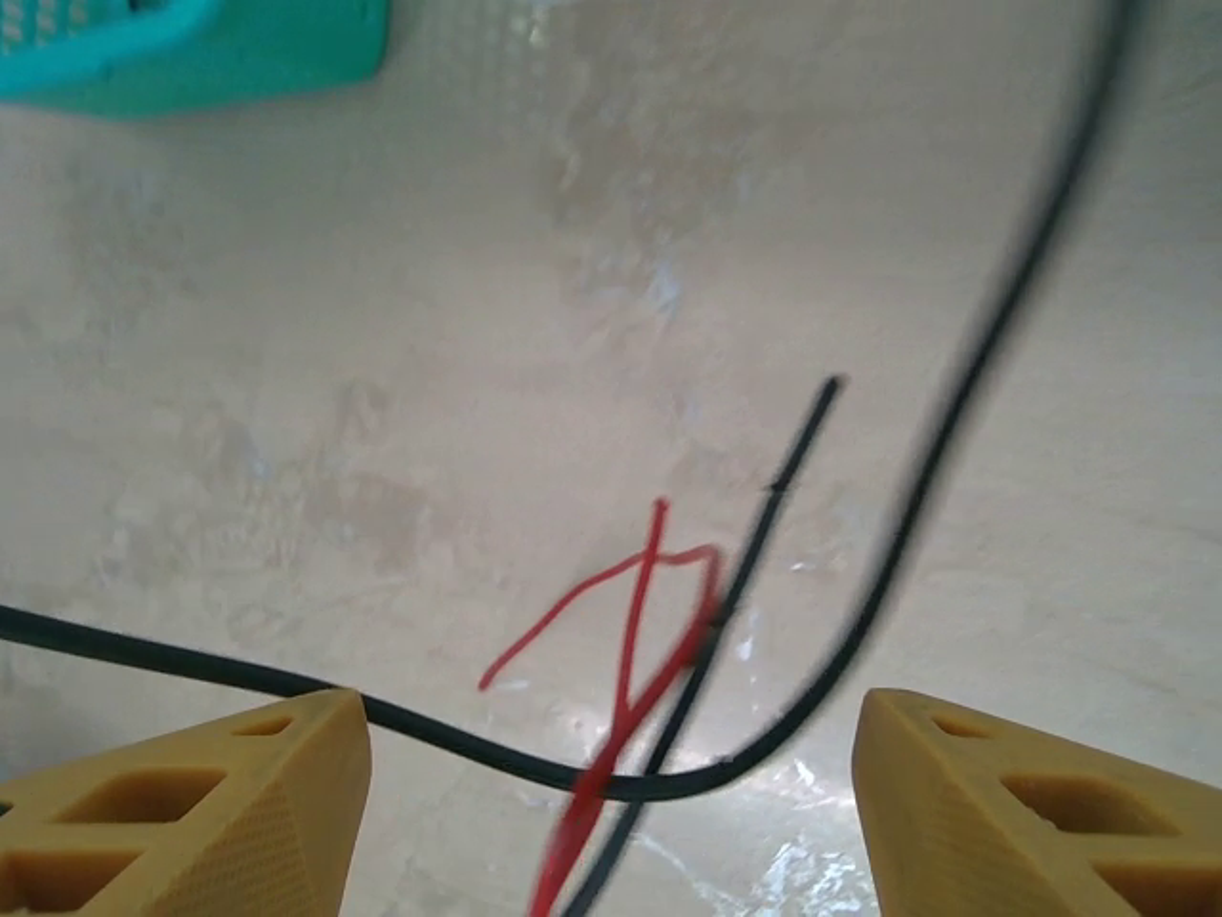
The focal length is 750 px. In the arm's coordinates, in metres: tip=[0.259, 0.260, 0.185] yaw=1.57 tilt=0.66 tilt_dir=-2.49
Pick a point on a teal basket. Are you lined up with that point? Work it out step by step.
Teal basket: at (111, 58)
Going straight down, the gripper lands at: (836, 575)
Error right in the image ~ -0.212 m
Error up in the image ~ 0.172 m
Image right, in the arm's axes = (cos(yaw), sin(yaw)) = (cos(1.57), sin(1.57)) = (0.001, 1.000)
Image up, in the arm's axes = (-sin(yaw), cos(yaw)) = (-1.000, 0.001)
Move = error right * image right + error up * image up = -0.212 * (0.001, 1.000) + 0.172 * (-1.000, 0.001) = (-0.172, -0.212) m
Target = tip + move = (0.259, 0.260) + (-0.172, -0.212) = (0.087, 0.048) m
Distance to move = sqrt((-0.172)**2 + (-0.212)**2) = 0.273 m
Lined up (within 0.02 m)? 0.273 >= 0.02, so no
